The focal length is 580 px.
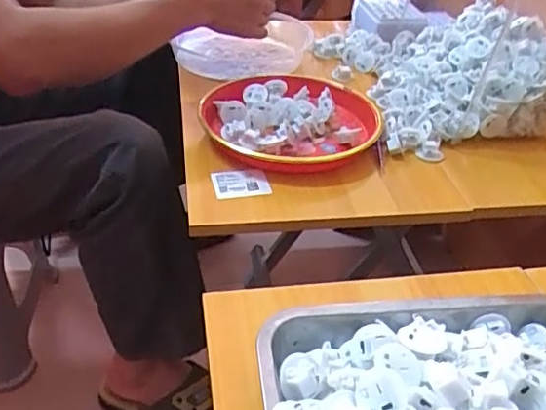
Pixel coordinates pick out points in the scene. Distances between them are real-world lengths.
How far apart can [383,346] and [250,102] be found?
440 millimetres

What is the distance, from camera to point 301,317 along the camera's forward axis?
42.4 centimetres

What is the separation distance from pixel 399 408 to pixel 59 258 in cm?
100.2

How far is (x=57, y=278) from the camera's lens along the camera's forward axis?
4.010 feet

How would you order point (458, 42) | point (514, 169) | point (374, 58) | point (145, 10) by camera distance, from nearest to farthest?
point (145, 10) < point (514, 169) < point (458, 42) < point (374, 58)

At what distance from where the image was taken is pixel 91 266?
76.3 centimetres

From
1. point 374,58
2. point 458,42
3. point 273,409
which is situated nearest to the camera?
point 273,409

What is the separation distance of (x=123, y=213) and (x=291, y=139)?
0.725 feet

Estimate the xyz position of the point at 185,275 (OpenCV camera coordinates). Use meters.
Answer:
(-0.118, 0.095, 0.780)

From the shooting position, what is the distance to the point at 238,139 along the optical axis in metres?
0.692

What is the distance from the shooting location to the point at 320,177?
0.646m

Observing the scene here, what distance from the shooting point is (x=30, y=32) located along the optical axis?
24.57 inches

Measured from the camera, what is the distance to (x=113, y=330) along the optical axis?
825 mm

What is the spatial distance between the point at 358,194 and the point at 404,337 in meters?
0.301

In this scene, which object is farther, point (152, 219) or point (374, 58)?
point (374, 58)

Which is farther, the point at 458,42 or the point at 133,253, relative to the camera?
the point at 458,42

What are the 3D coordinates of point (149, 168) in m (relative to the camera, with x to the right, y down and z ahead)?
(-0.143, -0.042, 0.672)

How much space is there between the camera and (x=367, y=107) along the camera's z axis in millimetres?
730

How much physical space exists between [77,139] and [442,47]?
1.730 feet

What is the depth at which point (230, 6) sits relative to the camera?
29.34 inches

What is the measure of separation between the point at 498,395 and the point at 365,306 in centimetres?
11.8

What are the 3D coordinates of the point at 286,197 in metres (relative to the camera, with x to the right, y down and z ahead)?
(0.015, -0.008, 0.649)
